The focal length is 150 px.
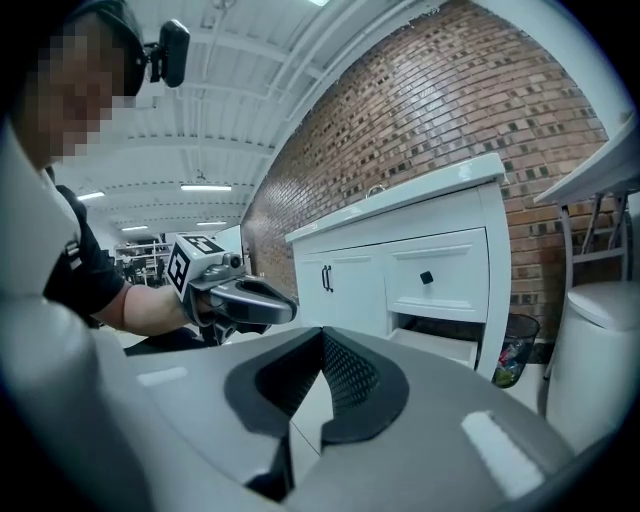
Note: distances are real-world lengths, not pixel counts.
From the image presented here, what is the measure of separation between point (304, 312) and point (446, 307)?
79.4 cm

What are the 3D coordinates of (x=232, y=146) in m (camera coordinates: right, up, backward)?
(-1.559, 1.897, -2.091)

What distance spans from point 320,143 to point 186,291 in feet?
5.577

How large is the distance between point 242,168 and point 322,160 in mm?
2422

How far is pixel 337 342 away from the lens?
88 millimetres

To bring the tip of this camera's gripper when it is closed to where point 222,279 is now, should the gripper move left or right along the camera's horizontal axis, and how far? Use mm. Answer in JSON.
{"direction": "left", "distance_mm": 129}

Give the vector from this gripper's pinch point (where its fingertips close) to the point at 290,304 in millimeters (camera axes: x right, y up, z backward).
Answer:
(-29, -5, -62)

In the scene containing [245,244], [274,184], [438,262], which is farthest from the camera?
[245,244]

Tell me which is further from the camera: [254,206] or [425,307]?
[254,206]

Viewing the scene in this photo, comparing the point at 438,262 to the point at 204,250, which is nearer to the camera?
the point at 204,250

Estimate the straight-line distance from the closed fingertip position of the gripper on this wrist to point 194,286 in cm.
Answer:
15.0

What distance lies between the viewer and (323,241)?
2.289 ft

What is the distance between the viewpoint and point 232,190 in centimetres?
340.8

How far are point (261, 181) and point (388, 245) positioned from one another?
3430 mm

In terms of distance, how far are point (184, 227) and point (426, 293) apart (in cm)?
599.9

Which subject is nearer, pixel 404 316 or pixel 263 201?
pixel 404 316

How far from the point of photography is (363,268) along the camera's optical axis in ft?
1.724

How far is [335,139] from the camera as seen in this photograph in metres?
1.175

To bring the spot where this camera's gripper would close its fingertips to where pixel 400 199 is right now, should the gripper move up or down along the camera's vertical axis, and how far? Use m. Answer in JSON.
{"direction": "up", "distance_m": 0.197}

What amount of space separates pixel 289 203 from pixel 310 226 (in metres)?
1.453

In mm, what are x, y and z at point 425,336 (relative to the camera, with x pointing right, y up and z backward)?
(320, -252, -378)

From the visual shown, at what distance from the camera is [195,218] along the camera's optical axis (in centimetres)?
383.2

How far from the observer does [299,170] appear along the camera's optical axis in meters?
1.728

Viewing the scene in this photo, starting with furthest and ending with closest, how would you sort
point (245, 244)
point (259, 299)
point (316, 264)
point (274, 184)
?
point (245, 244) > point (274, 184) > point (316, 264) > point (259, 299)

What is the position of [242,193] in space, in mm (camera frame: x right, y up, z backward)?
(-2115, 1638, -3624)

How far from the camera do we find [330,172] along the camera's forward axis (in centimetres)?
128.0

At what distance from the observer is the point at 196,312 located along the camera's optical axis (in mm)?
160
